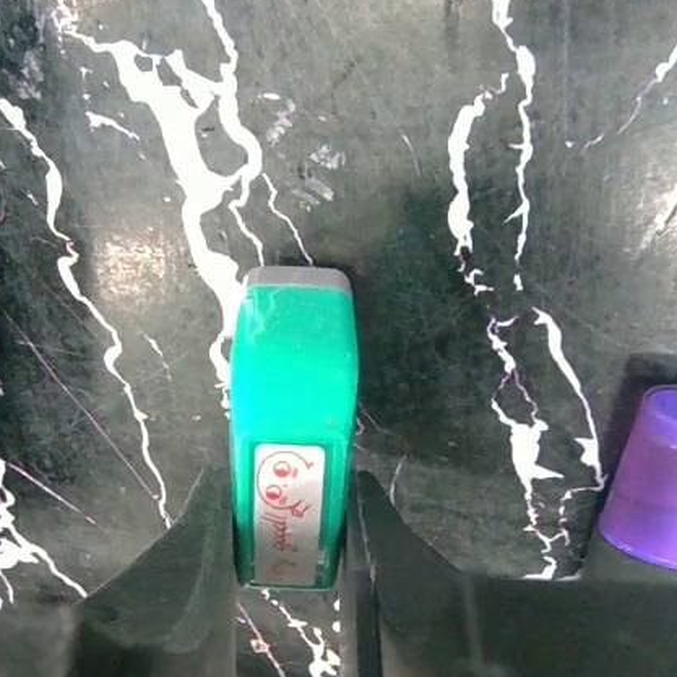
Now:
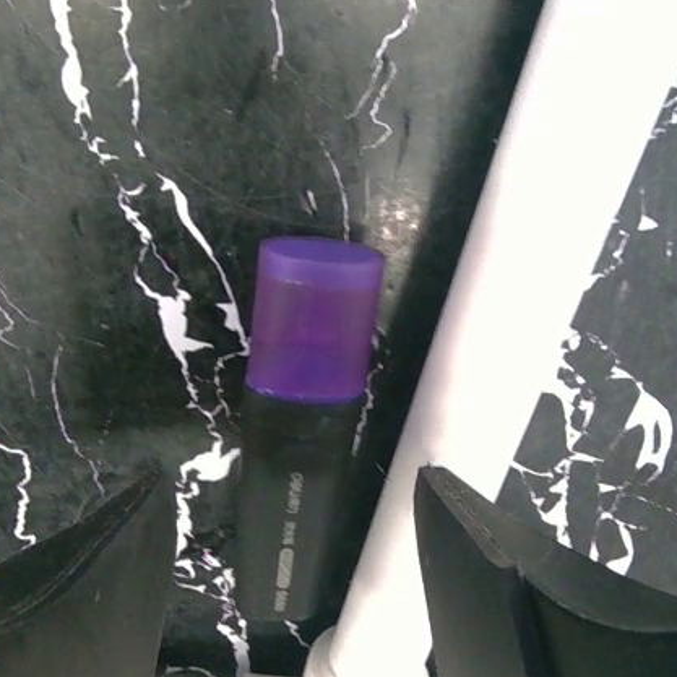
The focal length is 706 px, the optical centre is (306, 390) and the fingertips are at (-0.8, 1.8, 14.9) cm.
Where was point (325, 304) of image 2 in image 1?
out of view
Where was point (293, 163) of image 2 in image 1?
out of view
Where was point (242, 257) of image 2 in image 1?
[614, 395]
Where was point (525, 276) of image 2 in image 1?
out of view
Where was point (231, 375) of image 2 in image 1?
[579, 508]
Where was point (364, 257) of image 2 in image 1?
out of view
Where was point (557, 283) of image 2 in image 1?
out of view
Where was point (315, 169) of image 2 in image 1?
out of view
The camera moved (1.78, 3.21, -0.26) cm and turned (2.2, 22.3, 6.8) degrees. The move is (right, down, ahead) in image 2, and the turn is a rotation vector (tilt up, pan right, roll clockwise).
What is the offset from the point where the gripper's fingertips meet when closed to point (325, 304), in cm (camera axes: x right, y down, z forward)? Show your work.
In image 1: out of view, so can't triangulate
Depth by eye ≈ 14.4 cm
Right of the camera = (x - centre x) × depth / focal length = (325 - 306) × 14.4 / 706 = 0.4 cm
Down from the camera = (y - centre y) × depth / focal length = (304 - 390) × 14.4 / 706 = -1.8 cm
From the fingertips = (right, down, depth) - fingertips = (0.4, -1.8, 14.4) - (-0.8, 1.8, 14.9) = (1.2, -3.6, -0.5) cm
Between the fingers? no
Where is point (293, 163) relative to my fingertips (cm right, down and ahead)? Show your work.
In image 1: out of view, so can't triangulate
Depth by eye ≈ 14.6 cm
Right of the camera = (x - centre x) × depth / focal length = (293 - 306) × 14.6 / 706 = -0.3 cm
Down from the camera = (y - centre y) × depth / focal length = (163 - 390) × 14.6 / 706 = -4.7 cm
From the fingertips = (right, down, depth) - fingertips = (-0.3, -4.7, 14.6) - (-0.8, 1.8, 14.9) = (0.5, -6.5, -0.3) cm
Between the fingers? no
